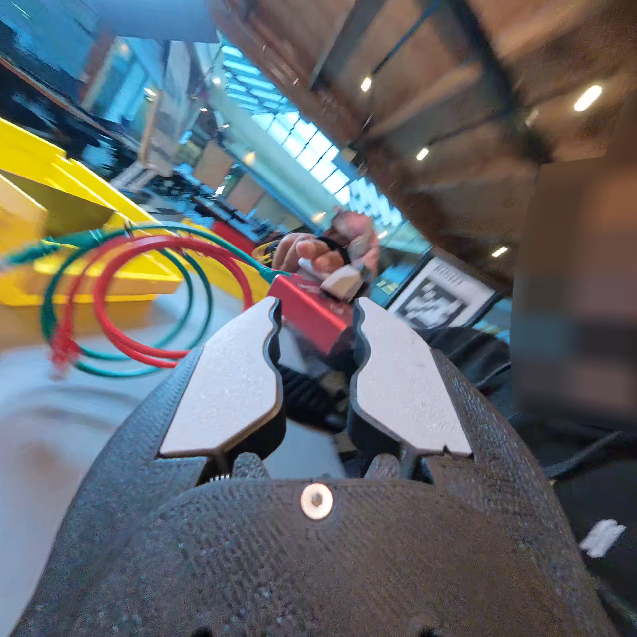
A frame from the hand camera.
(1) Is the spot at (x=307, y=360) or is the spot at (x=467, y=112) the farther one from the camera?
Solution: the spot at (x=467, y=112)
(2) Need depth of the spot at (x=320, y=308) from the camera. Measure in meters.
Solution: 0.17 m
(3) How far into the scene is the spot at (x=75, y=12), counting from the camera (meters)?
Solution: 3.81 m
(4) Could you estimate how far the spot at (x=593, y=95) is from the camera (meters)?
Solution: 2.19 m
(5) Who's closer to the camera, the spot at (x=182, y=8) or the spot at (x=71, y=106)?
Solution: the spot at (x=182, y=8)
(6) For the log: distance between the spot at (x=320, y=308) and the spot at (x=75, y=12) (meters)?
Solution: 6.66 m
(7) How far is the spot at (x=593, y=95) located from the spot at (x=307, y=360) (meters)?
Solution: 3.37 m
